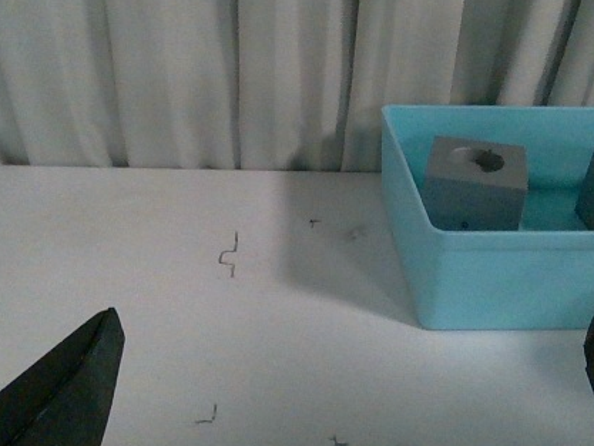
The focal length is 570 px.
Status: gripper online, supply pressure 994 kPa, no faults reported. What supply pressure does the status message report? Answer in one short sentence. The supply pressure is 994 kPa.
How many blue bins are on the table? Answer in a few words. One blue bin
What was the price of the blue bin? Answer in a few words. Can't tell from the photo
Which object, the point at [124, 154] or the point at [230, 398], has more distance to the camera? Of the point at [124, 154] and the point at [230, 398], the one sitting further away is the point at [124, 154].
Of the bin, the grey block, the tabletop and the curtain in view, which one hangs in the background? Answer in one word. Curtain
distance from camera to the box at [520, 274]? A rough figure will do. From the lens, the box at [520, 274] is about 426 mm away.
